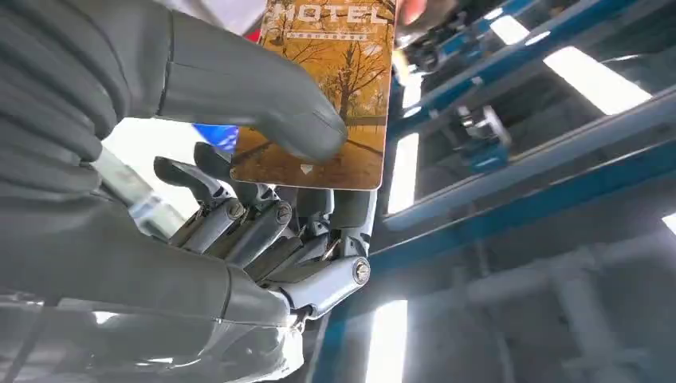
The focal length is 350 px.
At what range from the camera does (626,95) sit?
2.140 metres

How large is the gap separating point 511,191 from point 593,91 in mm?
887

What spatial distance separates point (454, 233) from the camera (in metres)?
2.538

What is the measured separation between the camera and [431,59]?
2066mm

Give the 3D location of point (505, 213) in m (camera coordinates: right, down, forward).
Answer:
(1.138, 0.132, 2.341)

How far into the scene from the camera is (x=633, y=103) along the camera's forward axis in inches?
81.37

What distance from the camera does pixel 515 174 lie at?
236.9cm

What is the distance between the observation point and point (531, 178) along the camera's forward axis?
2351mm

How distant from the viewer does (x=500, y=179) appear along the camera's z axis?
7.927ft

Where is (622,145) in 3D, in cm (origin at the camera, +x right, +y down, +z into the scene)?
(175.2, -30.4, 210.9)

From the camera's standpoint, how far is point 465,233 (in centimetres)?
251.1

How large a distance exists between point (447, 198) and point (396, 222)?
50.4 centimetres

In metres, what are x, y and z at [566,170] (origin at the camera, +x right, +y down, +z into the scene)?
(1.473, -0.148, 2.213)

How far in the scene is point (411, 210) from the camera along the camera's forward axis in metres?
2.780
